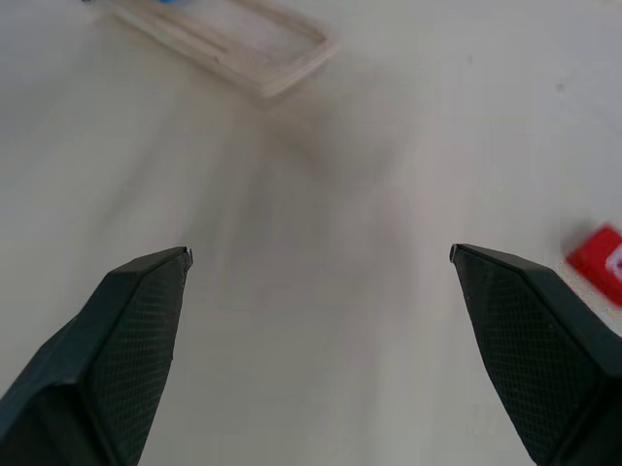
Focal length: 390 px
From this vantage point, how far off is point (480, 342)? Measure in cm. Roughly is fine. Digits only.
9
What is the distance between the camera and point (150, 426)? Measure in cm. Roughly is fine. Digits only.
8
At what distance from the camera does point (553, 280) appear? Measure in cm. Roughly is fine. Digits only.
7
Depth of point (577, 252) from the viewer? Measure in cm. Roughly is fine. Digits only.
17
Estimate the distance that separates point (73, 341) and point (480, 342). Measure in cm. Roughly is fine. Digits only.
8
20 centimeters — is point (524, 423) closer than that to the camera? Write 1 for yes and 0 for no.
1
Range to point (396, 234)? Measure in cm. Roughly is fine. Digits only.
17
